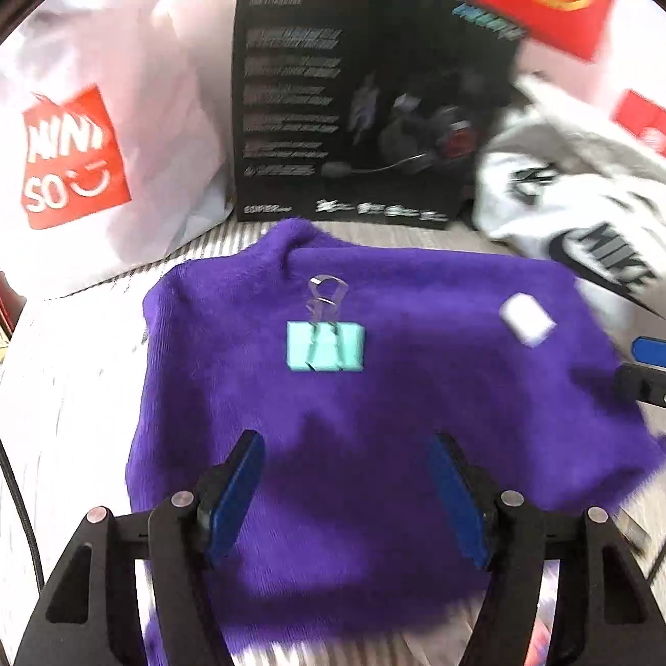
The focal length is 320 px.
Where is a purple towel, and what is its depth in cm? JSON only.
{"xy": [347, 544], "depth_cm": 13.6}
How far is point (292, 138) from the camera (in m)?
0.197
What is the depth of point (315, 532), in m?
0.138
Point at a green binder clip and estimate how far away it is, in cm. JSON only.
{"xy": [321, 343], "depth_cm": 18.1}
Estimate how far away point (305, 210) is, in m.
0.260
